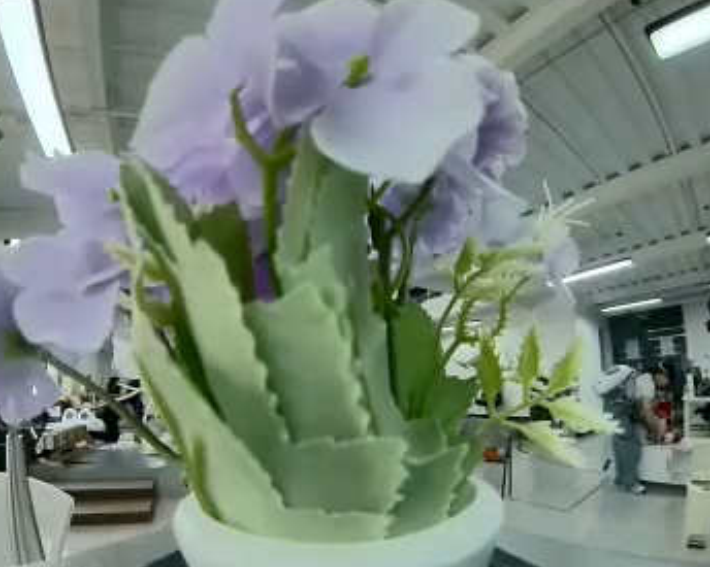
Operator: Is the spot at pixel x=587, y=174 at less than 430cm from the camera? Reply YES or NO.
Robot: YES
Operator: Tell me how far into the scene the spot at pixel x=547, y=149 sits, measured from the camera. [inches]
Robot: about 93.5in
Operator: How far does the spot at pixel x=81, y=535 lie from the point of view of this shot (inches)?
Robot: about 45.8in
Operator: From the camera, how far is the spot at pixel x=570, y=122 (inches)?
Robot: about 81.9in
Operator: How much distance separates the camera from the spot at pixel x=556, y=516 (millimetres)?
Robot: about 1875mm
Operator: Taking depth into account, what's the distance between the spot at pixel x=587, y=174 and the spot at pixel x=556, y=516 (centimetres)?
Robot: about 304.0cm
